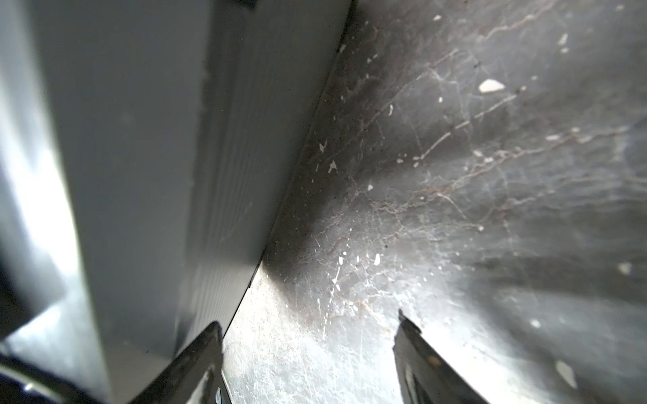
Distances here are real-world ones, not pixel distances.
est. distance the spot at [343, 153] to the spot at [261, 282]: 225 millimetres.
estimated depth of the spot at [549, 35]: 85 millimetres.
depth to the spot at [419, 69]: 130 millimetres.
more distant: the spot at [551, 359] or the spot at [343, 153]: The spot at [343, 153].
which farther the spot at [501, 273] or the spot at [261, 282]: The spot at [261, 282].
depth reading for the spot at [392, 239]: 140 millimetres.
